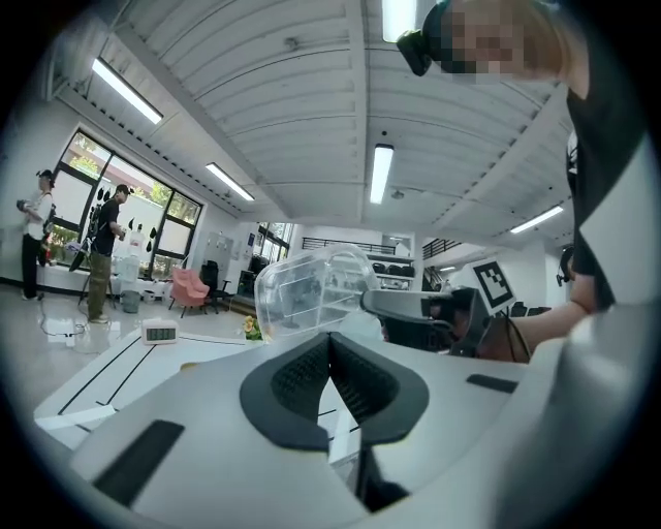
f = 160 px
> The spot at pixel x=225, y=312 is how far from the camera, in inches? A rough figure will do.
It's 118in away.
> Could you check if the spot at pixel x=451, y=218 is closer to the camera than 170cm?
No
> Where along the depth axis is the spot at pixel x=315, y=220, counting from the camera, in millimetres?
Close to 3899mm.
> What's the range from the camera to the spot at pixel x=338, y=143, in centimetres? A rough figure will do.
I'd say 170cm.
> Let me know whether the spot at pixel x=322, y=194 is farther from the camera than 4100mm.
No
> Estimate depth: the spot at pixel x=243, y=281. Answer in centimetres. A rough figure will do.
The spot at pixel x=243, y=281 sits about 426cm away.
